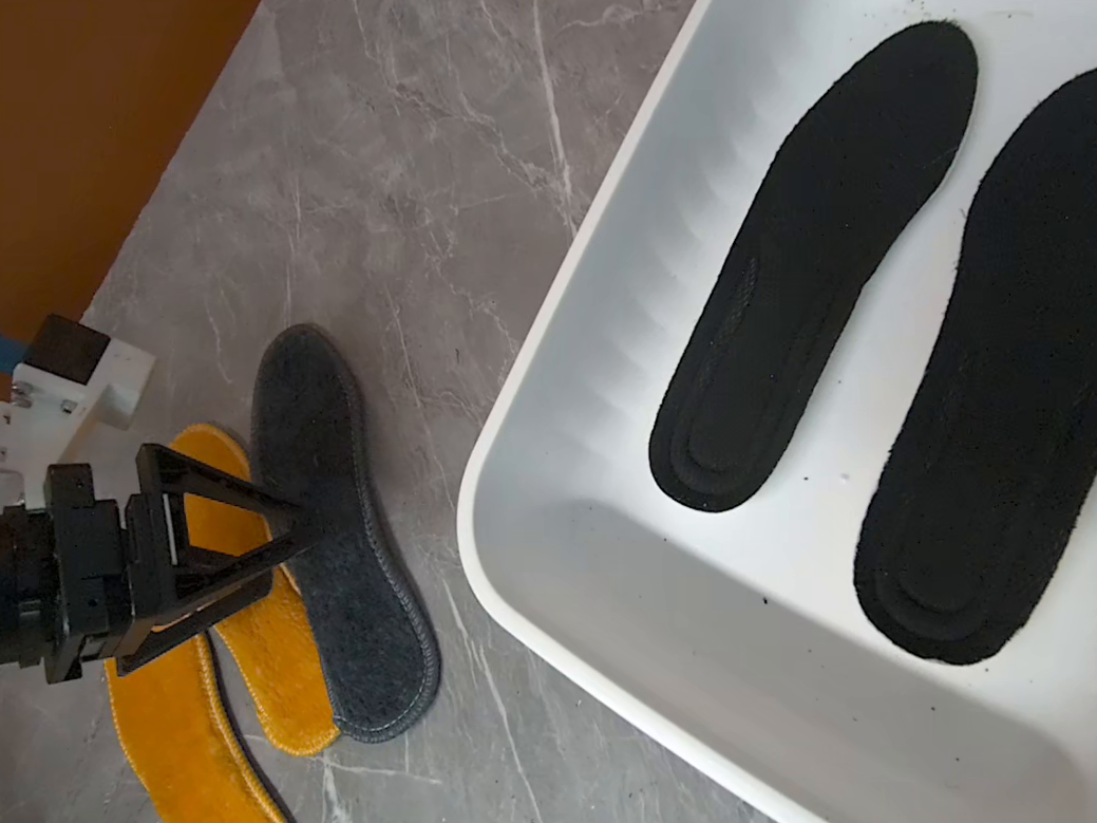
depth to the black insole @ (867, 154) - 12.6 inches
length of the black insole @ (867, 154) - 9.4 inches
